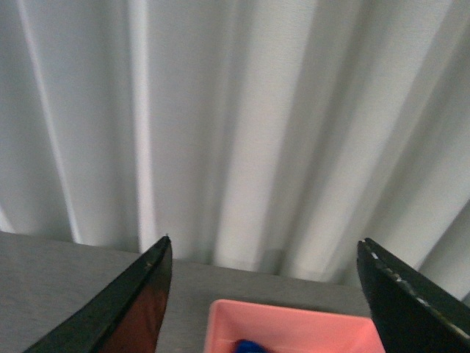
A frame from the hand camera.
remaining TCP advance to the pink bin seen at column 284, row 330 ... 8.0 inches
the pink bin seen at column 284, row 330 lateral side vs the fingertips ... Right
EE vertical move in image to aim at the pink bin seen at column 284, row 330 ... Down
